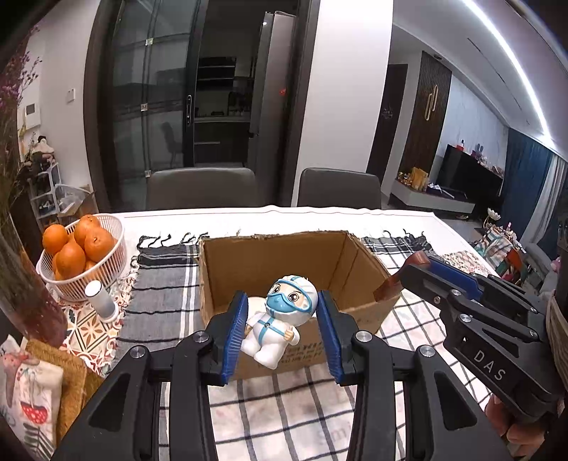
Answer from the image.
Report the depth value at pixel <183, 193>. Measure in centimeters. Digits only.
62.8

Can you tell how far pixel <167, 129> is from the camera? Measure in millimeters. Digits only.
1193

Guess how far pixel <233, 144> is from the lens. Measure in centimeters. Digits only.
303.6

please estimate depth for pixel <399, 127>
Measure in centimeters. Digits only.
236.6

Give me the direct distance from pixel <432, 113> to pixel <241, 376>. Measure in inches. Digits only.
129.5

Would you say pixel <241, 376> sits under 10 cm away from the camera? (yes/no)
No.

